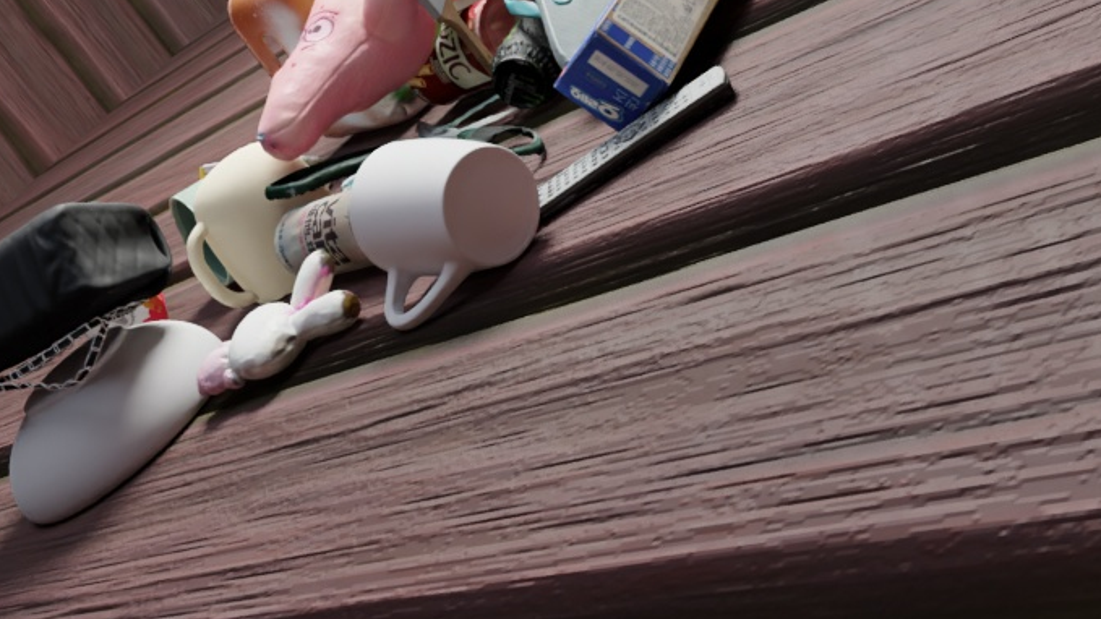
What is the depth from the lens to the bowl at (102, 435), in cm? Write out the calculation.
Edges: (10, 491), (222, 340)
Physical size across the view ≈ 18.0 cm
Apparent size = √((222 - 10)² + (491 - 340)²) = 260 px
Focal length ≈ 1490 px
Depth = focal length × physical size / apparent size = 1490 × 18.0 / 260 = 103.2 cm
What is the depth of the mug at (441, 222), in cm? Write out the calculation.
Edges: (348, 219), (539, 219)
Physical size across the view ≈ 10.9 cm
Apparent size = 539 - 348 = 191 px
Depth = focal length × physical size / apparent size = 1490 × 10.9 / 191 = 85.0 cm
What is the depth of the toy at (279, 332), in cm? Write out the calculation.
Edges: (201, 393), (347, 290)
Physical size across the view ≈ 11.4 cm
Apparent size = √((347 - 201)² + (393 - 290)²) = 179 px
Depth = focal length × physical size / apparent size = 1490 × 11.4 / 179 = 94.9 cm
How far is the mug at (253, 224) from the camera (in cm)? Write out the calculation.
Edges: (268, 152), (217, 301)
Physical size across the view ≈ 11.7 cm
Apparent size = √((268 - 217)² + (301 - 152)²) = 157 px
Depth = focal length × physical size / apparent size = 1490 × 11.7 / 157 = 111.0 cm
